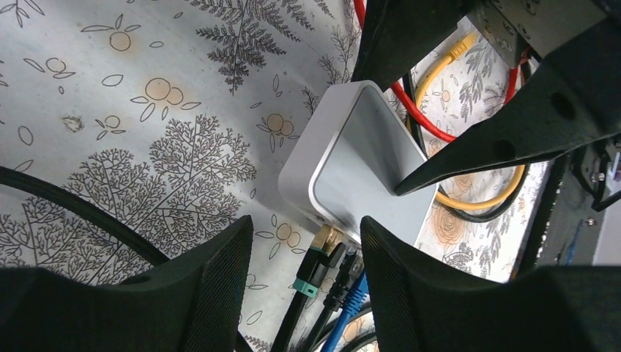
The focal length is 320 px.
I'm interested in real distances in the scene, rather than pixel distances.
Query: how far away is the point at column 318, row 221 from the point at column 179, row 170
No need to be exact. Write numbers in words.
Result: Seventy-one millimetres.
Query: Less than 80 millimetres between the lens and the point at column 318, row 221?
Result: Nope.
Query: Range to the point at column 319, row 180? No need to be exact. Write numbers in words.
Result: One hundred thirty-eight millimetres.
Query: the depth at the point at column 364, row 150? No need to be exact. Write numbers in words.
Result: One hundred fifty-six millimetres.
Query: Which one is closer to the lens, the point at column 179, row 170 or the point at column 324, row 325, in this image?
Result: The point at column 179, row 170.
Query: Which is closer to the camera if you compare the point at column 534, row 284 and the point at column 402, row 333?
Result: The point at column 534, row 284.
Query: Let me check the distance from the point at column 402, row 333 to the point at column 324, row 325. No need to be exact. Write numbers in words.
Result: One hundred twelve millimetres.
